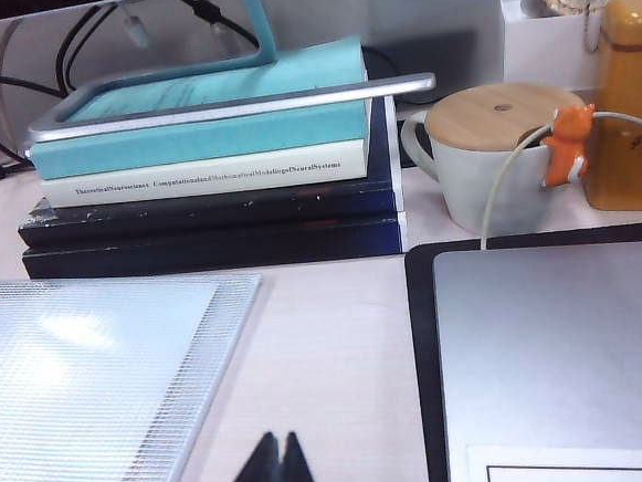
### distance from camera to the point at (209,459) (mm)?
About 245 millimetres

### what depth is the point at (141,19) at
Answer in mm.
About 517 millimetres

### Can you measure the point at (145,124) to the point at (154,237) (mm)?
About 83 millimetres

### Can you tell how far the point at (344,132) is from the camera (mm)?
About 357 millimetres

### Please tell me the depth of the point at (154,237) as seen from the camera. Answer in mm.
About 379 millimetres

